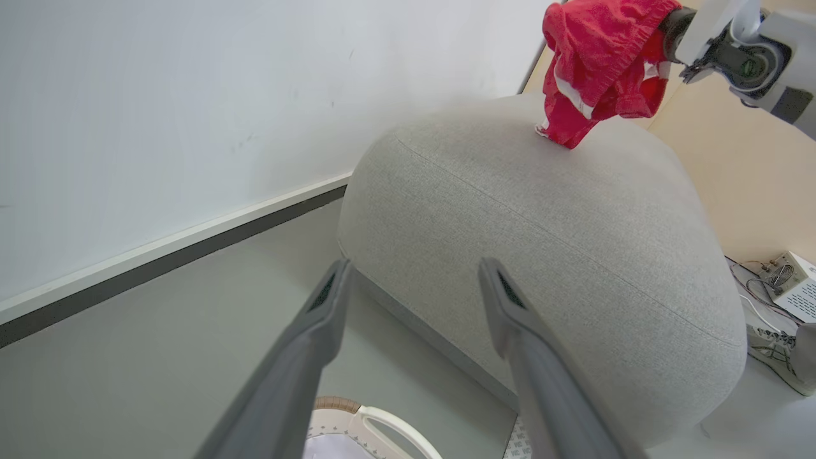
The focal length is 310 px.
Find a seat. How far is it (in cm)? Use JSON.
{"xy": [542, 255], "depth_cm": 35.9}
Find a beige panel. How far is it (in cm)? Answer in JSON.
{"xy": [752, 178], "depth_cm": 116.5}
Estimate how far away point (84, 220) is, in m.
0.38
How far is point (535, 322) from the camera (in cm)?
7.7
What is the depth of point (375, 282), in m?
0.50
